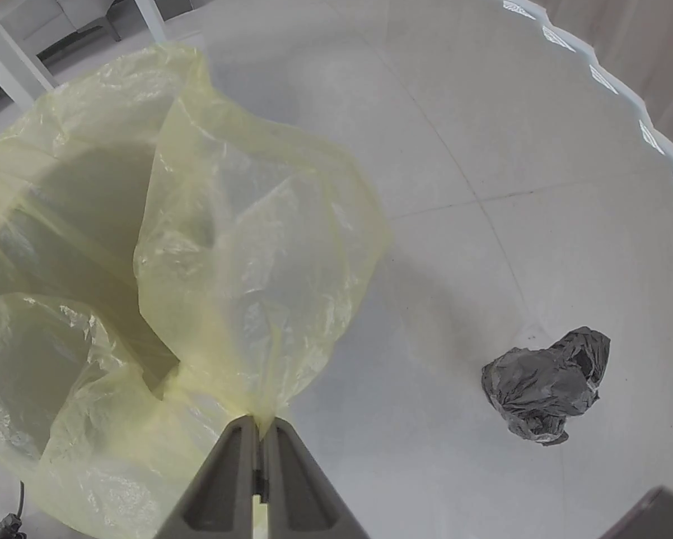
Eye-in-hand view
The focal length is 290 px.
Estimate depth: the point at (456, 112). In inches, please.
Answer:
19.9 in.
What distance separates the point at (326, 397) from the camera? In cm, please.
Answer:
32.1 cm.
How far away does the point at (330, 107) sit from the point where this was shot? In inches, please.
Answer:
19.7 in.
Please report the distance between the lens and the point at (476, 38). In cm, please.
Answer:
63.7 cm.
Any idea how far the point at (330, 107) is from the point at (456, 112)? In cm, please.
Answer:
23.6 cm.
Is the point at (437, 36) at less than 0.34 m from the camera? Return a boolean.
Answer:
False
